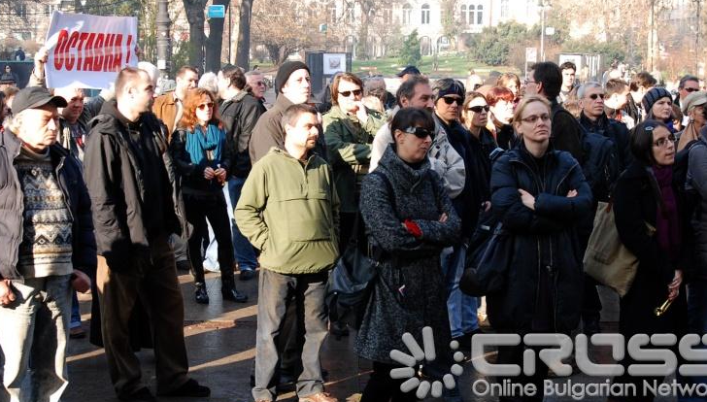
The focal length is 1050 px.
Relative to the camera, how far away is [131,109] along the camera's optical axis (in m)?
6.57

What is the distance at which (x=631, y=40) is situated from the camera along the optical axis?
66233mm

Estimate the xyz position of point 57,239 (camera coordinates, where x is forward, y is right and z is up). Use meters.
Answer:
(5.71, -1.60, -0.21)

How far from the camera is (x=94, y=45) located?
1168 cm

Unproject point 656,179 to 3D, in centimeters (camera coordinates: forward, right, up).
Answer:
(595, 172, 12)

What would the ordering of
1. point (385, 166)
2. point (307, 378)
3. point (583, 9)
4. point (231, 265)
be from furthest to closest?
point (583, 9), point (231, 265), point (307, 378), point (385, 166)

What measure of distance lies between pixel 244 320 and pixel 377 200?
12.1 ft

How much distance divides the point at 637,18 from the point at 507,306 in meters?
57.7

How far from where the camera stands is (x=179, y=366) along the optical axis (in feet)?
22.7

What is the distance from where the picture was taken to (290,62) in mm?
7946

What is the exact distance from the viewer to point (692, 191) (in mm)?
6369

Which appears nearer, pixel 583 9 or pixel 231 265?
pixel 231 265

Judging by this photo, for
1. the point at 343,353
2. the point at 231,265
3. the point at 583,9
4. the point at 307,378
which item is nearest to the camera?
the point at 307,378

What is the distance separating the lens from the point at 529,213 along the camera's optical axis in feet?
18.4

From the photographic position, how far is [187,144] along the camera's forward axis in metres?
9.17

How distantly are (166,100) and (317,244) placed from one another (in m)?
4.82

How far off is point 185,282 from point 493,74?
737 centimetres

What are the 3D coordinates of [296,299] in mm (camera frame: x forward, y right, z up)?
(6667, -359, -624)

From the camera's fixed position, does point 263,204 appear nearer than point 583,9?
Yes

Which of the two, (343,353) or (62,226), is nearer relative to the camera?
(62,226)

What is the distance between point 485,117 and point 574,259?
2564mm

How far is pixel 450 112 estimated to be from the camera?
749 centimetres

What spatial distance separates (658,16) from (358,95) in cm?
5194
